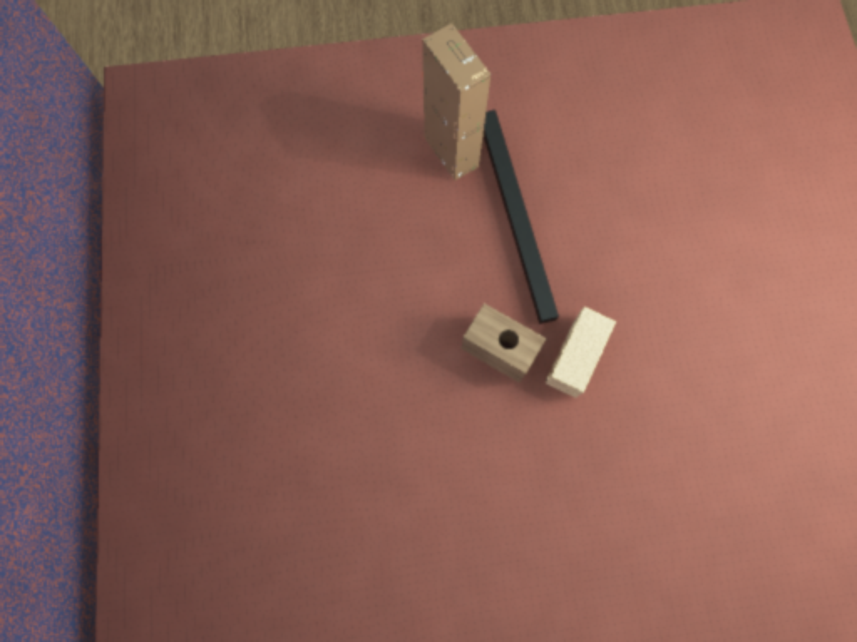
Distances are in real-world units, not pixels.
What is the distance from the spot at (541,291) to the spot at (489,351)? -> 114 mm
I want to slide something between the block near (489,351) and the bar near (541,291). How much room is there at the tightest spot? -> 29 mm
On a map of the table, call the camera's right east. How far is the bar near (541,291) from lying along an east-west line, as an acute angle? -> 76°
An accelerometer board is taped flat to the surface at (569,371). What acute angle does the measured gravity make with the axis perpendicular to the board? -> 1°
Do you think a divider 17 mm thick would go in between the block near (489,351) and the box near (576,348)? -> yep
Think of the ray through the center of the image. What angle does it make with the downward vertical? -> 15°
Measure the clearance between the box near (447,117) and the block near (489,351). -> 186 mm
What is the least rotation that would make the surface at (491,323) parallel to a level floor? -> 1°
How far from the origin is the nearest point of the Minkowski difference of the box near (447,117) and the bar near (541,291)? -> 18 mm
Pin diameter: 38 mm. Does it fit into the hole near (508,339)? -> nope
